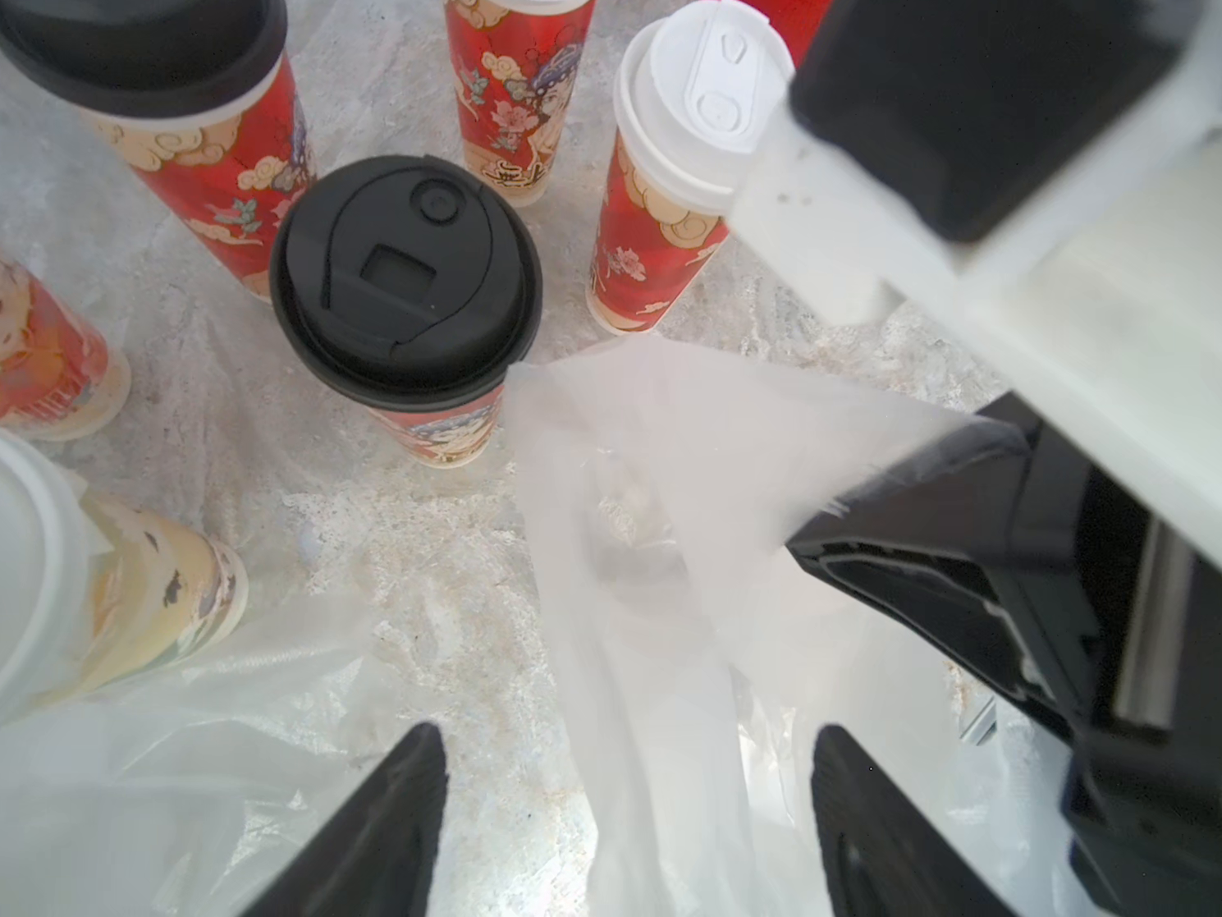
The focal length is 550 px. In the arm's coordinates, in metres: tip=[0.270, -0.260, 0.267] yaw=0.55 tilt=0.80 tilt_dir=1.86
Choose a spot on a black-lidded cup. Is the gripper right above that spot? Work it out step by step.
Black-lidded cup: pixel (405, 265)
Going straight down, the gripper lands at: (528, 652)
Error right in the image ≈ -0.059 m
Error up in the image ≈ 0.123 m
Image right, in the arm's axes = (cos(yaw), sin(yaw)) = (cos(0.55), sin(0.55)) = (0.853, 0.523)
Image up, in the arm's axes = (-sin(yaw), cos(yaw)) = (-0.523, 0.853)
Move = error right · image right + error up · image up = -0.059 · (0.853, 0.523) + 0.123 · (-0.523, 0.853) = (-0.115, 0.074) m
New position = tip + move = (0.270, -0.260) + (-0.115, 0.074) = (0.155, -0.186) m
Length of the move = √((-0.115)² + 0.074²) = 0.137 m
Lined up (within 0.02 m)? 0.137 ≥ 0.02, so no
